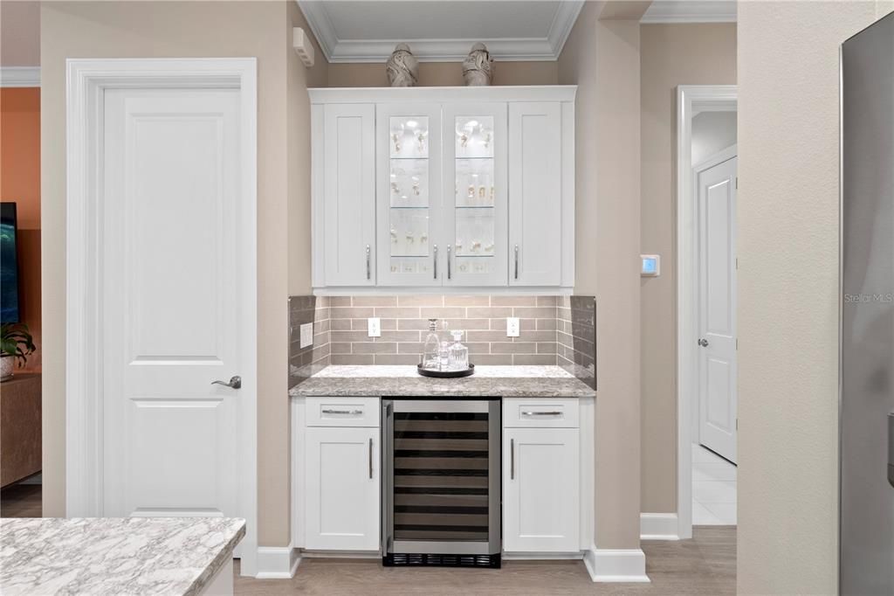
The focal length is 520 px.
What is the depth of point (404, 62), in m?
3.04
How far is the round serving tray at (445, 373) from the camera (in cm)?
292.6
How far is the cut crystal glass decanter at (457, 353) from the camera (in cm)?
309.2
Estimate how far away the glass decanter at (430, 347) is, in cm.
318.8
